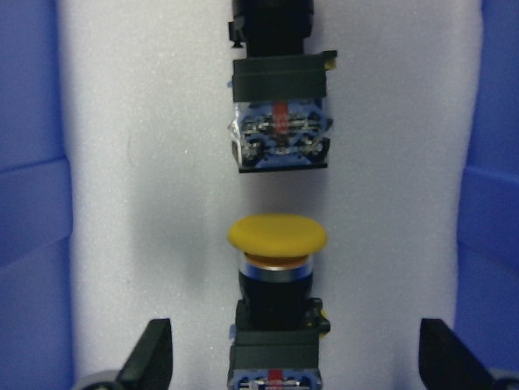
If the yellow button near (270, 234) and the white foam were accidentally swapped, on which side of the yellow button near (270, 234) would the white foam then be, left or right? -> right
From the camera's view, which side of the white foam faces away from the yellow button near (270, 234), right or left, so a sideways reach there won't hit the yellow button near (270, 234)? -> left
